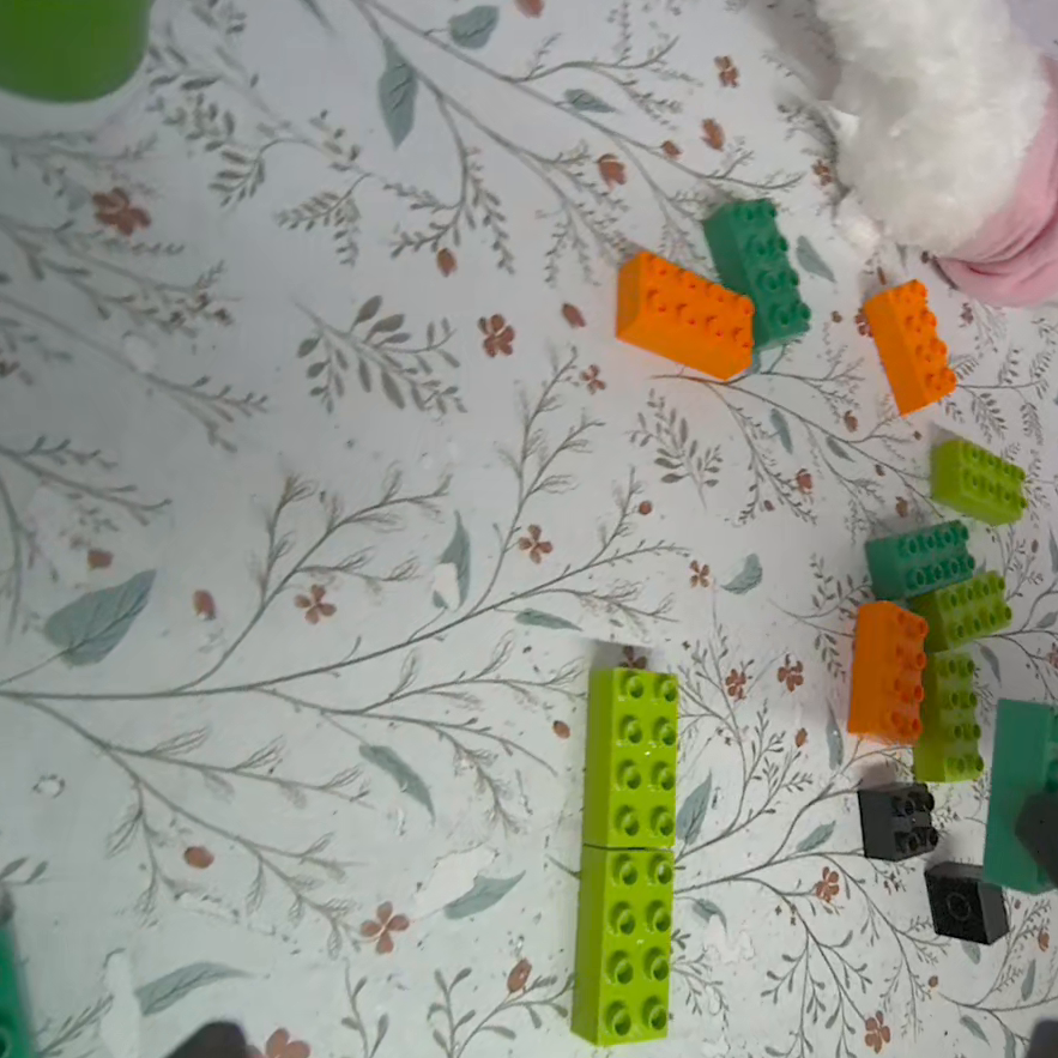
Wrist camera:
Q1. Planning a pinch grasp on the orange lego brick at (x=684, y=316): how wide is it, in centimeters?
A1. 3.7 cm

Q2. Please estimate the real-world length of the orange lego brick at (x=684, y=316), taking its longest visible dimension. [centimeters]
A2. 6.6 cm

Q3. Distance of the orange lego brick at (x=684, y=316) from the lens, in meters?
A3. 0.349 m

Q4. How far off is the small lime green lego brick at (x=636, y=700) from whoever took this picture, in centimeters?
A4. 31.3 cm

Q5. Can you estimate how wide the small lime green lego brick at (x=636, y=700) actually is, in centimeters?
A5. 3.5 cm

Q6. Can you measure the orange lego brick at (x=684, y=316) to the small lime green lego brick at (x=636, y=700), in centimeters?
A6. 15.8 cm

